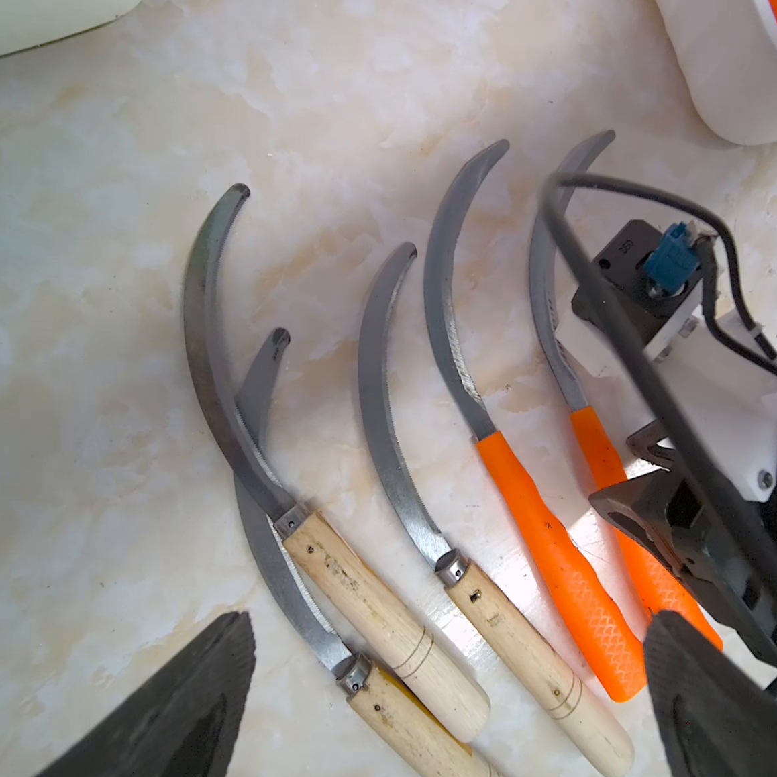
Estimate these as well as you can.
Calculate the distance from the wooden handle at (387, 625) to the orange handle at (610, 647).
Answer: 12 centimetres.
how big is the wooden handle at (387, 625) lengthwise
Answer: 12 centimetres.
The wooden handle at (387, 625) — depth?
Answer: 21 centimetres.
